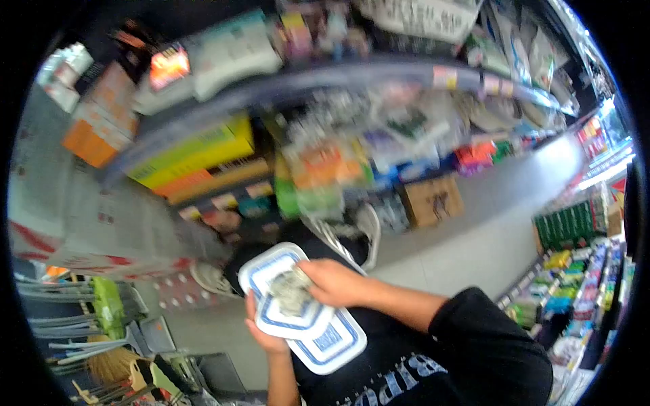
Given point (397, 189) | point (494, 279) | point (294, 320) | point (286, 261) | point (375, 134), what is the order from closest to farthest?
point (294, 320), point (286, 261), point (375, 134), point (397, 189), point (494, 279)

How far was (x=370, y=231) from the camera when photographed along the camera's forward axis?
822 millimetres

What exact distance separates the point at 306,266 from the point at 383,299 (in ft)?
0.48

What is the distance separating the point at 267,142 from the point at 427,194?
30.48 inches

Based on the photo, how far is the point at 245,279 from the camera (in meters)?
0.39

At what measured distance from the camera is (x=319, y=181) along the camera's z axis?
1.595 feet

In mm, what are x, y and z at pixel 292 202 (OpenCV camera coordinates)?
(-76, -17, 502)

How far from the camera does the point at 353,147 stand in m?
0.53

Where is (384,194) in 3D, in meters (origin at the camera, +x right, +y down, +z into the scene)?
(0.274, -0.069, 0.916)

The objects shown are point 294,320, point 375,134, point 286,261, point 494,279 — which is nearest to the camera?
point 294,320

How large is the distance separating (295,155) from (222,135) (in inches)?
6.68

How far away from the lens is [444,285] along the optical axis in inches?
44.15

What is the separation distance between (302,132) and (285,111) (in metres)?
0.06

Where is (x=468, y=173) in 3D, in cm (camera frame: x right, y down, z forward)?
(83.8, -21.2, 98.4)

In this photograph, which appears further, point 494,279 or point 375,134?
point 494,279

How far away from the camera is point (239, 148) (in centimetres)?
42.5

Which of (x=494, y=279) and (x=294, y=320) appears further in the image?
(x=494, y=279)

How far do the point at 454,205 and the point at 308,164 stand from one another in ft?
2.79

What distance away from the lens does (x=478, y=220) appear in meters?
1.08

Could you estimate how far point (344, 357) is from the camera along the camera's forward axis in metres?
0.38

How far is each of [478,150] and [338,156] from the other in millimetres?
943

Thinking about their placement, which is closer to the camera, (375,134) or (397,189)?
(375,134)

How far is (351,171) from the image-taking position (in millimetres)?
507
